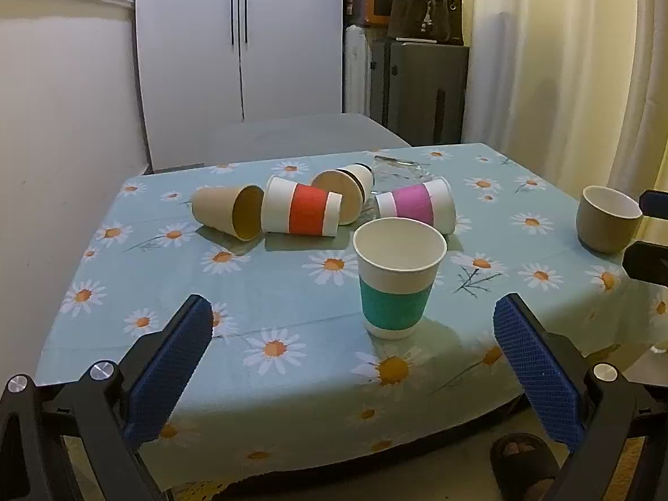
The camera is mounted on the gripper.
closer one (the teal-banded cup located at (399,252), the plain brown cup located at (608,218)):
the teal-banded cup
gripper opening for the teal-banded cup located at (399,252):
2.4 in
the teal-banded cup located at (399,252) span:
4.0 in
